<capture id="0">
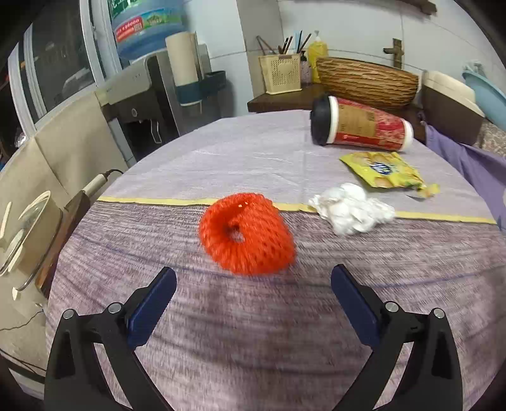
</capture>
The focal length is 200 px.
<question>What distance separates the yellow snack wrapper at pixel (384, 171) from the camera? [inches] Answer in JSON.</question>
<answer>{"value_in": 8.7}</answer>
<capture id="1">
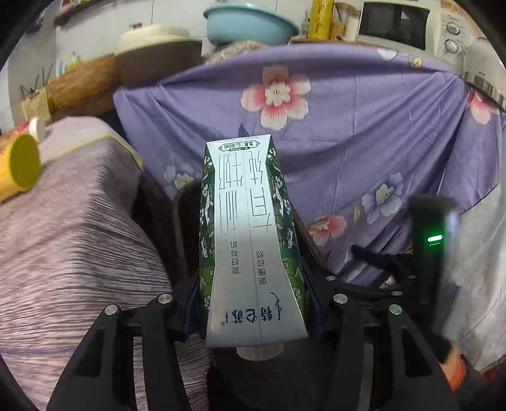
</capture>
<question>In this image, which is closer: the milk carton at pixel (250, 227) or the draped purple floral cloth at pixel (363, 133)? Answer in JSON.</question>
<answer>{"value": "milk carton"}</answer>
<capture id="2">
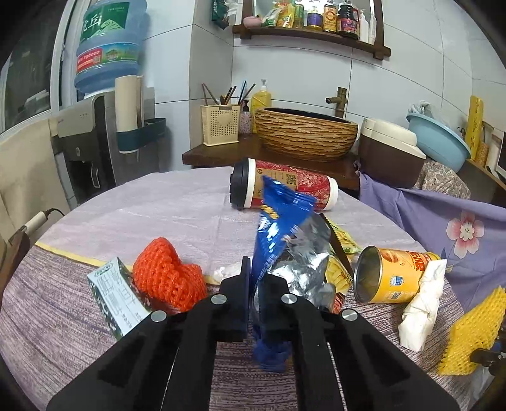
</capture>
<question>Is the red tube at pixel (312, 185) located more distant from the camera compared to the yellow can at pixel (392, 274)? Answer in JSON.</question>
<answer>{"value": true}</answer>
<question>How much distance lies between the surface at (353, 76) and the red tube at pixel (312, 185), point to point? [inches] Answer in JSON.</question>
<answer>{"value_in": 32.0}</answer>
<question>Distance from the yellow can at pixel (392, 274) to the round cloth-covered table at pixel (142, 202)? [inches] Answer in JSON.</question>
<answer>{"value_in": 15.7}</answer>
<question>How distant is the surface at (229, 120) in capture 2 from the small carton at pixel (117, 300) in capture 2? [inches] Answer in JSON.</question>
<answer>{"value_in": 27.2}</answer>
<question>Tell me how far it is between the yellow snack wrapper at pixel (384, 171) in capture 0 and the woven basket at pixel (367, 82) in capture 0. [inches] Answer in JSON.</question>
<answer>{"value_in": 14.6}</answer>
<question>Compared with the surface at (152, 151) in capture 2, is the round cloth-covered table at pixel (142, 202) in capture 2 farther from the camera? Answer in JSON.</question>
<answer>{"value": false}</answer>
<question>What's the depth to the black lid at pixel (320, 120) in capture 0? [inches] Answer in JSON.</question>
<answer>{"value_in": 10.0}</answer>
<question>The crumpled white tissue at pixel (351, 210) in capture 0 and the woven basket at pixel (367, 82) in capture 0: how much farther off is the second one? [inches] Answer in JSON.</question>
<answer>{"value_in": 8.5}</answer>
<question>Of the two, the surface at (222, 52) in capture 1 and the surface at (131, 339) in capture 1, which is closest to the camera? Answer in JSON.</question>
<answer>{"value": "surface at (131, 339) in capture 1"}</answer>
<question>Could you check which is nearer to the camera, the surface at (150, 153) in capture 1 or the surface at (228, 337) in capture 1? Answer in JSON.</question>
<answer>{"value": "surface at (228, 337) in capture 1"}</answer>
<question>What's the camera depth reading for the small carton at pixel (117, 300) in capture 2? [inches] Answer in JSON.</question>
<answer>{"value_in": 4.8}</answer>
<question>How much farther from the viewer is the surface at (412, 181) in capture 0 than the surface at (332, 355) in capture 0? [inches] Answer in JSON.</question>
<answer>{"value_in": 3.6}</answer>
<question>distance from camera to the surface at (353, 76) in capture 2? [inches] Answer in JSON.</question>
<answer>{"value_in": 26.6}</answer>
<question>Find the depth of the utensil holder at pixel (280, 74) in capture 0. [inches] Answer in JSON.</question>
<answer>{"value_in": 22.3}</answer>
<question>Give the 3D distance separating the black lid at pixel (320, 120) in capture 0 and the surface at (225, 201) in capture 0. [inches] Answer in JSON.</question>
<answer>{"value_in": 7.7}</answer>
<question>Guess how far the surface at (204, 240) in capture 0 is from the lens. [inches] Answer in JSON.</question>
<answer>{"value_in": 5.7}</answer>
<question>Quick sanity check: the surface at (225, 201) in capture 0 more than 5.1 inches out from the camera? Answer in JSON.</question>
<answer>{"value": true}</answer>
